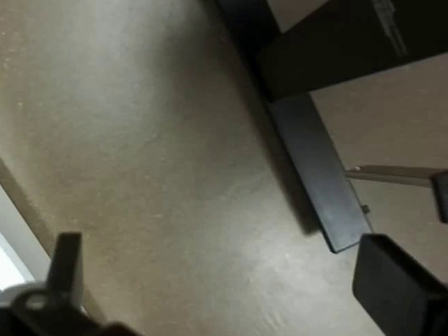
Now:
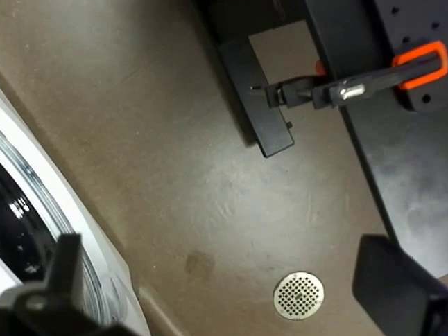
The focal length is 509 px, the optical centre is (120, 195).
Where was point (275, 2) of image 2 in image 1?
[387, 27]
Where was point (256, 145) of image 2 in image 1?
[319, 235]
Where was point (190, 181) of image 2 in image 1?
[229, 280]
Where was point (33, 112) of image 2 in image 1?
[26, 186]
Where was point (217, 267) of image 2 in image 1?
out of view
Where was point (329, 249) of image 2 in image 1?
out of view
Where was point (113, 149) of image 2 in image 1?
[127, 236]
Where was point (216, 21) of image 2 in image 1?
[266, 73]
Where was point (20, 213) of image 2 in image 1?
out of view
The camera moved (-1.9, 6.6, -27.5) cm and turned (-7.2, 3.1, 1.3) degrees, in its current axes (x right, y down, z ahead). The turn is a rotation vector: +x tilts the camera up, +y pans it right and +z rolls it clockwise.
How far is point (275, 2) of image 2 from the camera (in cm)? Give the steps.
Match in image 1: (387, 27)
Lens distortion: small
With the camera's turn undone = (387, 27) rotated by (7.2, -3.1, -1.3) degrees = (361, -48)
Parallax in x = 361 - 275 = 86 px
Pixels from centre = 361 - 120 = 241 px
Depth = (focal length × move right - pixels from centre × move ahead) / parallax = (509 × (-1.9) - 241 × (-27.5)) / 86 = (-967.1 - (-6627.5)) / 86 = 5660.4 / 86 = 65.8 cm
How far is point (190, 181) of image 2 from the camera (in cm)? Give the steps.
Match in image 1: (229, 280)
Lens distortion: small
With the camera's turn undone = (229, 280) rotated by (7.2, -3.1, -1.3) degrees = (200, 213)
Parallax in y = 213 - 181 = 32 px
Pixels from centre = 213 - 195 = 18 px
Depth = (focal length × move down - pixels from centre × move ahead) / parallax = (509 × 6.6 - 18 × (-27.5)) / 32 = (3359.4 - (-495)) / 32 = 3854.4 / 32 = 120.5 cm
